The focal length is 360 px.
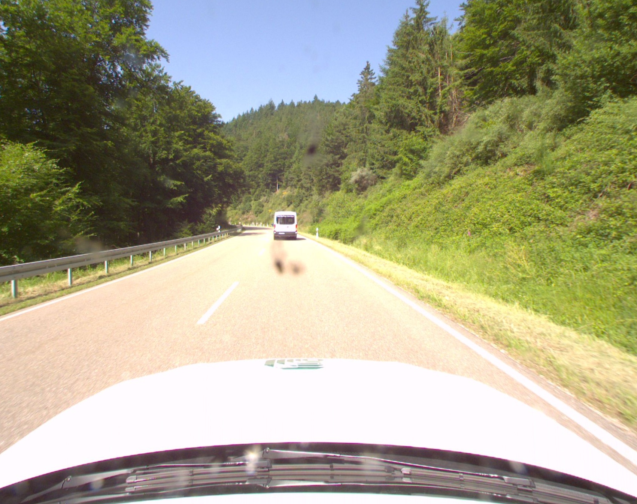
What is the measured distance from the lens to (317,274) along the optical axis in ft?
35.3

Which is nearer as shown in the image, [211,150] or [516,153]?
[516,153]

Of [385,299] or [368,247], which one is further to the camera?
[368,247]

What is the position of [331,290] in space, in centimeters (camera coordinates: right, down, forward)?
(25, 82, 828)

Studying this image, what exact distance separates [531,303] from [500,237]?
4.73 meters

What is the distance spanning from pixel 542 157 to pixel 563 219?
4.36 metres

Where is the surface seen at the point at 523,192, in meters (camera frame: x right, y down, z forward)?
(7.28, -2.17, 13.60)

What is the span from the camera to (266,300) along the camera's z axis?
7205 millimetres

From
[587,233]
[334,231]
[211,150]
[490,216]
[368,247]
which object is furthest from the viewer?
[211,150]

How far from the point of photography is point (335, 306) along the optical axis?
677 centimetres

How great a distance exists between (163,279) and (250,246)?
548 inches

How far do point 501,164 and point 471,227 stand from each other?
634 centimetres

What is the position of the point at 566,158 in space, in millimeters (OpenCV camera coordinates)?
(8895, -3381, 13746)

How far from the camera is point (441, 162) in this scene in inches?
967

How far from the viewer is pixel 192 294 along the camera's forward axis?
7926 mm

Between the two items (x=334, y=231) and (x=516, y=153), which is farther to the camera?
(x=334, y=231)

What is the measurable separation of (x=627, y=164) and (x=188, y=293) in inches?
432

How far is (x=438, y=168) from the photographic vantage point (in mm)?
23027

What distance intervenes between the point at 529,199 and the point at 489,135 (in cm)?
823

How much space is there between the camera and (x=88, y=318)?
5931mm

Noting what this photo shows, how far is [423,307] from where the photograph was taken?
6.72m

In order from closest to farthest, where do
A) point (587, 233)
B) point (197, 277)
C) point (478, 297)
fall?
point (478, 297) → point (587, 233) → point (197, 277)

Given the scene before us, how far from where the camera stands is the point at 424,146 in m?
31.5
